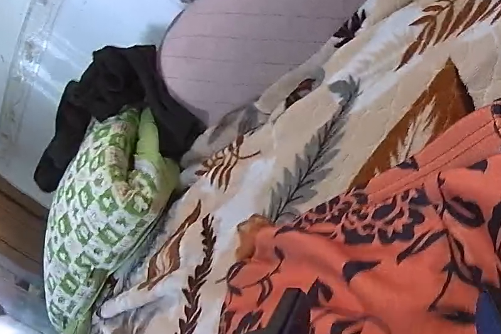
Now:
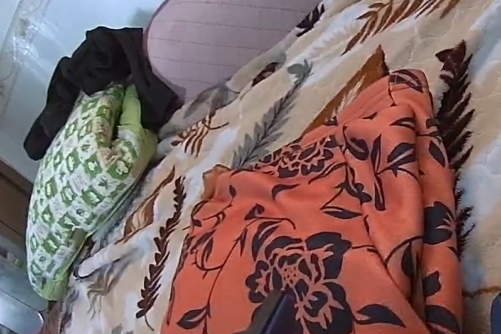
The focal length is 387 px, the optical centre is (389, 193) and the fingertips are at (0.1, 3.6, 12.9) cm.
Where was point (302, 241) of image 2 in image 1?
out of view
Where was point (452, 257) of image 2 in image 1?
out of view
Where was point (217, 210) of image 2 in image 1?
[260, 275]
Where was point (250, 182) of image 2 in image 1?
[304, 247]
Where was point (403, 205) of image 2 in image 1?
out of view
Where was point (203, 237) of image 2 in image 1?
[247, 316]
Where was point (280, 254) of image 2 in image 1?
out of view
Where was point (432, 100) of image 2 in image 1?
out of view
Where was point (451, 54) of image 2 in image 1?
out of view
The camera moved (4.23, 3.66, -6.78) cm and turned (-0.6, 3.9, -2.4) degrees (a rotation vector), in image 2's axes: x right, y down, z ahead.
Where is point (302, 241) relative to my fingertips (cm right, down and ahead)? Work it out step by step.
Same point in image 1: out of view, so can't triangulate
Depth by eye: about 20.7 cm
Right of the camera: about -4.8 cm
Down from the camera: about 2.6 cm
Offset = (right, down, depth) - fingertips = (-4.8, 2.6, 20.7) - (0.1, 3.6, 12.9) = (-4.9, -1.0, 7.8) cm
Between the fingers? no
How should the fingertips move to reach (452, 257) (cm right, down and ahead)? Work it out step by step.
Same point in image 1: out of view, so can't triangulate
Depth by eye: about 17.8 cm
Right of the camera = (x - centre x) * depth / focal length = (452 - 389) * 17.8 / 387 = 2.9 cm
Down from the camera = (y - centre y) * depth / focal length = (257 - 193) * 17.8 / 387 = 2.9 cm
Offset = (right, down, depth) - fingertips = (2.9, 2.9, 17.8) - (0.1, 3.6, 12.9) = (2.8, -0.7, 4.9) cm
Between the fingers? no
